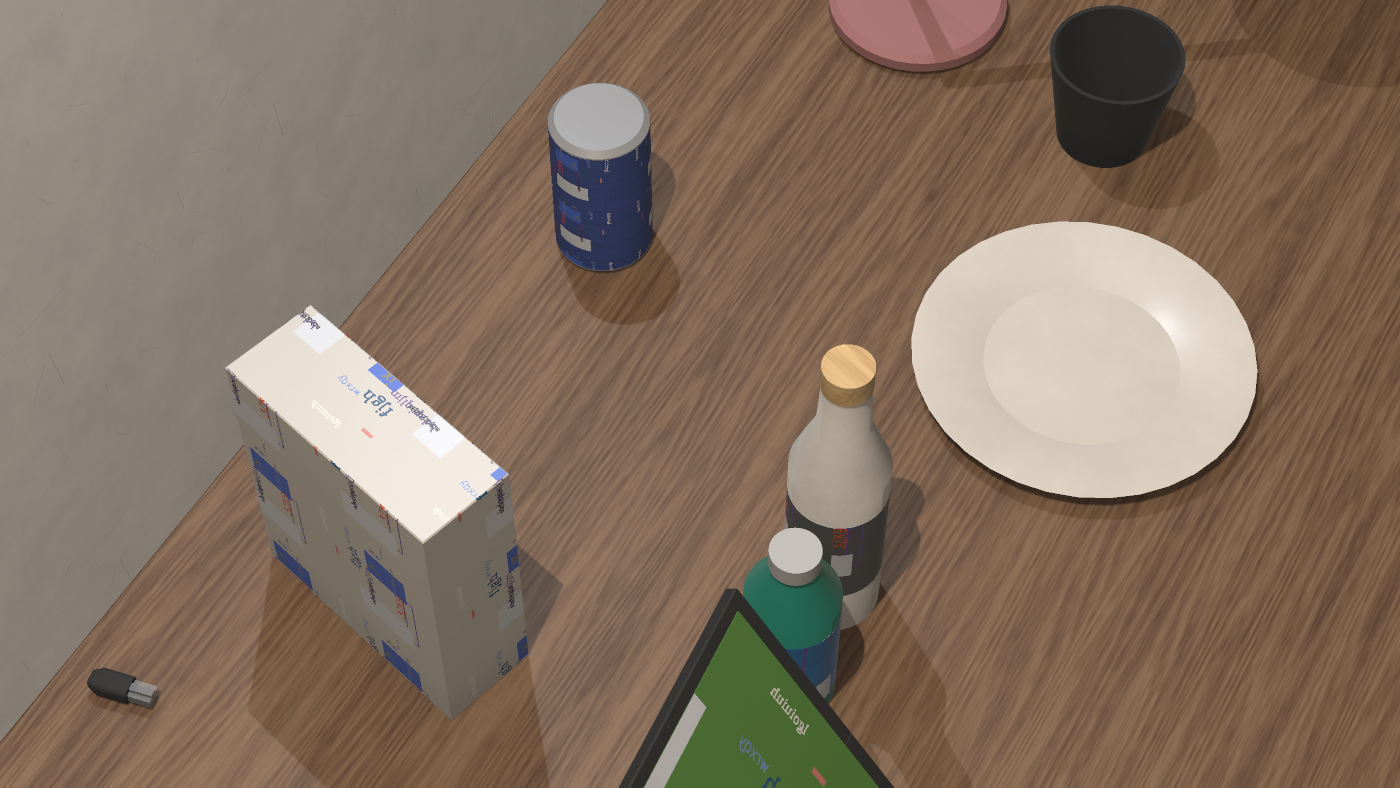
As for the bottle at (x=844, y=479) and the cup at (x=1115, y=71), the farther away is the cup.
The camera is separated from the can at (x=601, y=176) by 1.62m.
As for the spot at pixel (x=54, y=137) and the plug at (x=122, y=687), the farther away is the spot at pixel (x=54, y=137).
